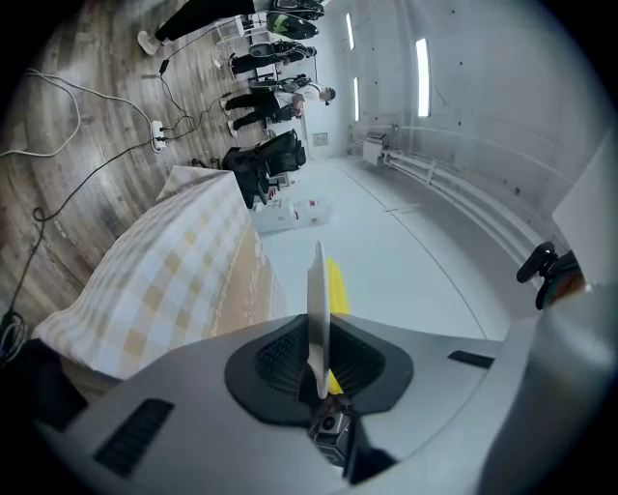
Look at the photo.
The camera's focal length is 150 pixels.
- Distance (the spot at pixel (341,180), the spot at pixel (323,159)) (feet): 8
- closer to camera (the spot at pixel (323,159) vs the spot at pixel (348,333)): spot at pixel (348,333)
- camera range to the spot at pixel (379,230) (feet): 5
- distance camera to the spot at pixel (341,180) (feet): 9
- camera depth of the spot at pixel (439,296) (feet): 3
